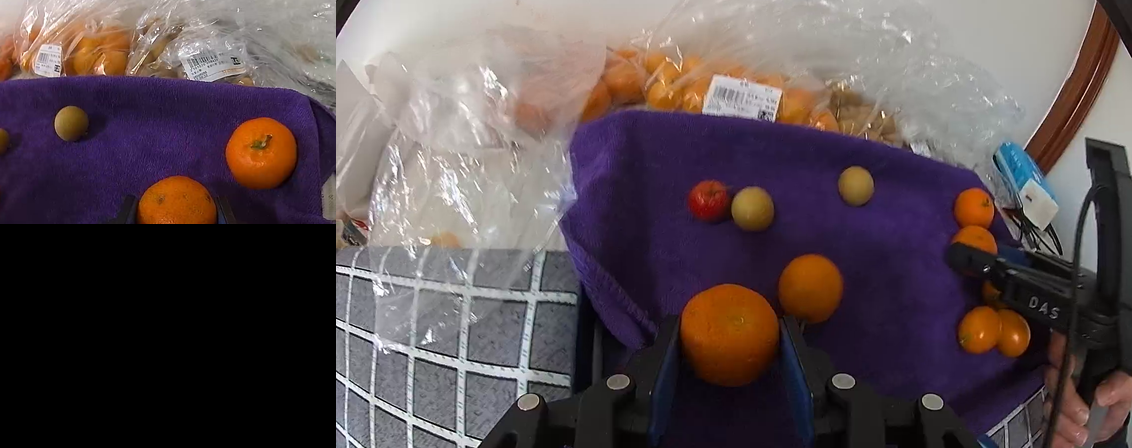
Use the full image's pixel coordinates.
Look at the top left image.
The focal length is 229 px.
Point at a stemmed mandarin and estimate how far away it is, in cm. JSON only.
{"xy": [261, 152], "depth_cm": 11.2}
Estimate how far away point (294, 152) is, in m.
0.11
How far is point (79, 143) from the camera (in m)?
0.17
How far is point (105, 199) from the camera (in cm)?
13.9
